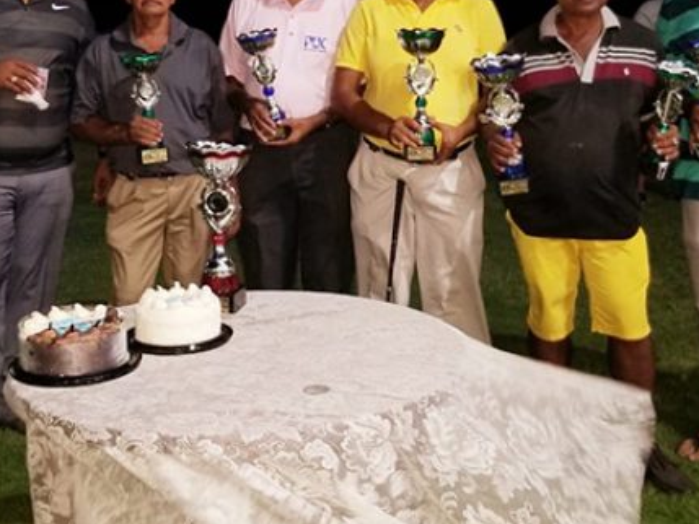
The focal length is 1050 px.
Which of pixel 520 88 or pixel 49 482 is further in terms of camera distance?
pixel 520 88

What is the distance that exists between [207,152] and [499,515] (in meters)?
1.41

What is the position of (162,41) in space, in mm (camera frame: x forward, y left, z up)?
(4454, 786, 929)

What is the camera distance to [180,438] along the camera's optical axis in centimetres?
257

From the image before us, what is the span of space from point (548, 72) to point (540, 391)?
125 centimetres

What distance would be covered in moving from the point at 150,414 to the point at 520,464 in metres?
1.09

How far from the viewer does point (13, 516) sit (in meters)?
4.09

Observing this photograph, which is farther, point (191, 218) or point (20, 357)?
point (191, 218)

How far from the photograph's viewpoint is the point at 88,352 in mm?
2895

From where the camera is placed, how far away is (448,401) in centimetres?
281

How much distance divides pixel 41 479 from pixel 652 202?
8311 mm

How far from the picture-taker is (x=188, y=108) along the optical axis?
4493mm

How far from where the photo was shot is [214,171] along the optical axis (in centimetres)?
338

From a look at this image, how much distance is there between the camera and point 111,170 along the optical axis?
470 centimetres

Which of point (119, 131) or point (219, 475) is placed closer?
point (219, 475)

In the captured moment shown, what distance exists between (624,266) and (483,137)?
2.45 feet

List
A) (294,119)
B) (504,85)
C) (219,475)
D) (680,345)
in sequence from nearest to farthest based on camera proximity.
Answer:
(219,475)
(504,85)
(294,119)
(680,345)

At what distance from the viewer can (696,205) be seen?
4057mm

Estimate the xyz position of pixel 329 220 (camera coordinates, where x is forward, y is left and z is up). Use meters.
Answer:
(4.77, 0.09, 0.19)

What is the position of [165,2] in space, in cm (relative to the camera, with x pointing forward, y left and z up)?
(438, 76, 108)

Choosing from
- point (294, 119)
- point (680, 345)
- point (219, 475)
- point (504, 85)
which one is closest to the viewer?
point (219, 475)

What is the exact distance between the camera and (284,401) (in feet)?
8.95

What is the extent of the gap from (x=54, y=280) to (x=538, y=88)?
88.5 inches
